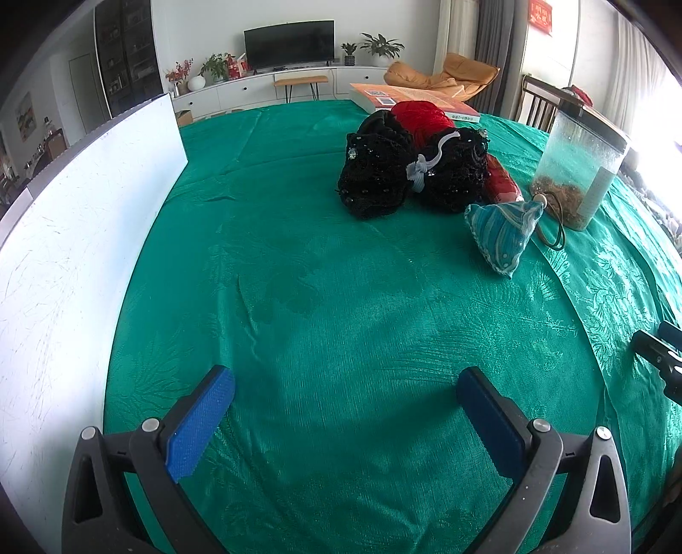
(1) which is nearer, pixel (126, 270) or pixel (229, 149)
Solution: It's pixel (126, 270).
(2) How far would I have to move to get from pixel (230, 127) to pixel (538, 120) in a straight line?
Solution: Around 2.485 m.
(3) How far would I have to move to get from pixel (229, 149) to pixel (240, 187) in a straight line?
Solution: I'd say 0.107 m.
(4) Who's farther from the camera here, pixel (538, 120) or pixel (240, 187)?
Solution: That's pixel (538, 120).
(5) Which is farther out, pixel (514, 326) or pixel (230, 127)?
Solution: The more distant is pixel (230, 127).
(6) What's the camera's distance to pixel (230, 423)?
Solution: I'd estimate 0.098 m.
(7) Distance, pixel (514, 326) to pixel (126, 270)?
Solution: 0.257 m or so.
